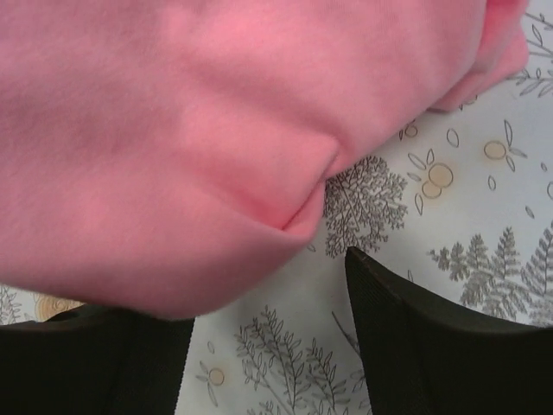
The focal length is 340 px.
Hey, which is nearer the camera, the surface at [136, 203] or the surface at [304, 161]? The surface at [136, 203].
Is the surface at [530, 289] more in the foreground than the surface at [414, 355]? No.
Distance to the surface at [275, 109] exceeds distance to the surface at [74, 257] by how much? 21 mm.
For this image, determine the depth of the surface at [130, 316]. 79 mm.
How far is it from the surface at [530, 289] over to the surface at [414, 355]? 93 mm.
